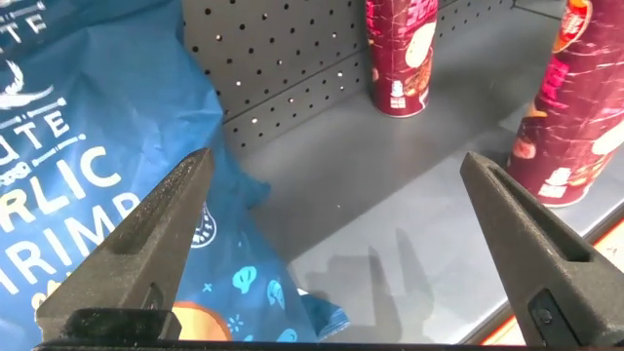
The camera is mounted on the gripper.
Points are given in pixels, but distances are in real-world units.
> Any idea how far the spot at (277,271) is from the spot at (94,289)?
134 mm
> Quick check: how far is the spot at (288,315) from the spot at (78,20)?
203 mm
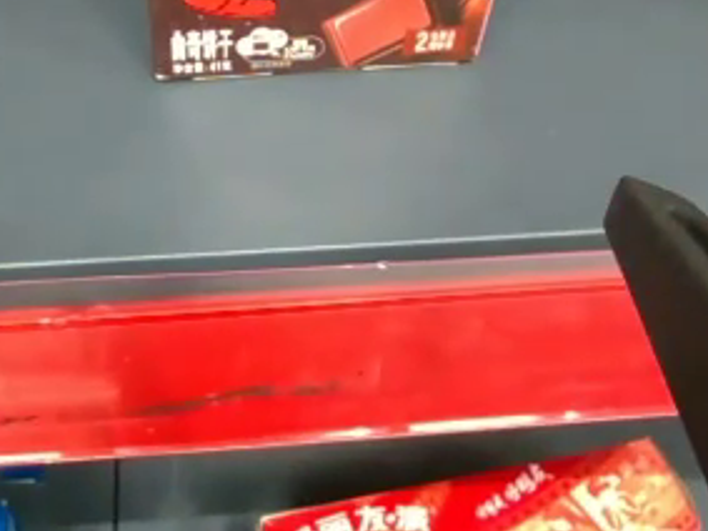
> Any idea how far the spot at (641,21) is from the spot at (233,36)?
122 mm
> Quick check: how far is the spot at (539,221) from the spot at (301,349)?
63 mm
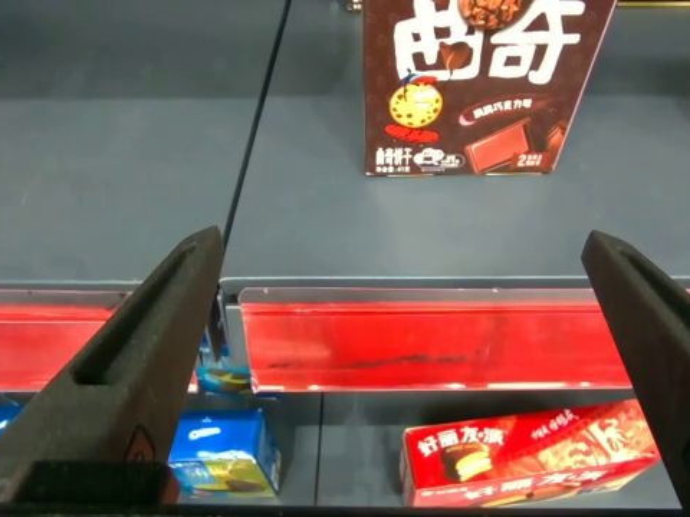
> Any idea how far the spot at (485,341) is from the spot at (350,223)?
74 mm
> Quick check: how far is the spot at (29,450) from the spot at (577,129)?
251 mm
